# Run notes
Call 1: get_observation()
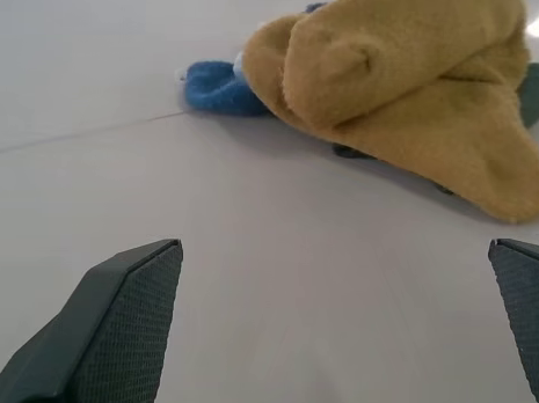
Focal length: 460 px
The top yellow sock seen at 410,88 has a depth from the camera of 231 millimeters.
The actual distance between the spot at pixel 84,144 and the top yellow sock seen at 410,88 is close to 167 millimeters.
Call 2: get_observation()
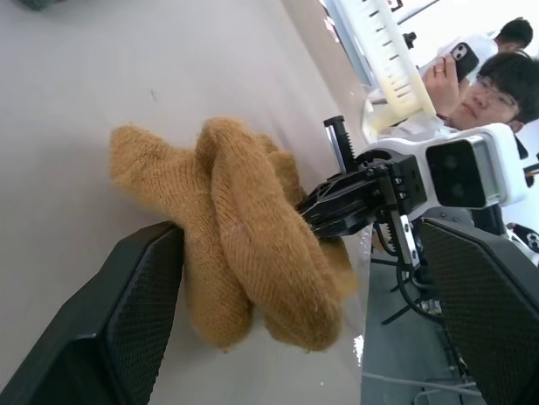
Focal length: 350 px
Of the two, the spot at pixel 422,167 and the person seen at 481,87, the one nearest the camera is the spot at pixel 422,167.
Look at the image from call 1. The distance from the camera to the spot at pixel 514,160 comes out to 219 millimeters.
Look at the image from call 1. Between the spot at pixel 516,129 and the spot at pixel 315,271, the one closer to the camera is the spot at pixel 315,271.
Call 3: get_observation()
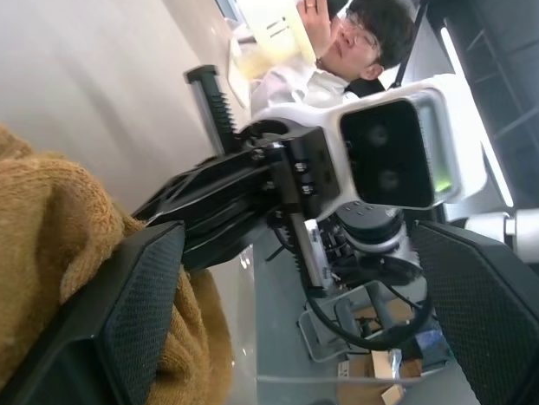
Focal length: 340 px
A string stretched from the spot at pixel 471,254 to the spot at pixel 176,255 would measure 71 millimeters.
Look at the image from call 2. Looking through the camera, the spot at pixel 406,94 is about 442 millimeters away.
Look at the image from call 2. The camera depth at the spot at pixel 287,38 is 370 millimeters.
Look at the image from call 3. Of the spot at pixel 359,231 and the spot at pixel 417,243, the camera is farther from the spot at pixel 359,231.
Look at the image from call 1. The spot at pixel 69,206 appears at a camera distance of 198 millimeters.
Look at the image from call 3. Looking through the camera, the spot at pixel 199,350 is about 98 millimeters away.
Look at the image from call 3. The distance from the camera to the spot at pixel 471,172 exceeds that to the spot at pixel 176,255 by 24 millimeters.
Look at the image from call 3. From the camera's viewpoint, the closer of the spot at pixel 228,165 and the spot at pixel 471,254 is the spot at pixel 471,254.
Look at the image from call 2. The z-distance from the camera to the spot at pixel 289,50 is 357 millimeters.
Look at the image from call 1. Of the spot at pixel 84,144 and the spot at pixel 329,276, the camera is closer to the spot at pixel 329,276.
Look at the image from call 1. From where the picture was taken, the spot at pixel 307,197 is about 211 millimeters away.
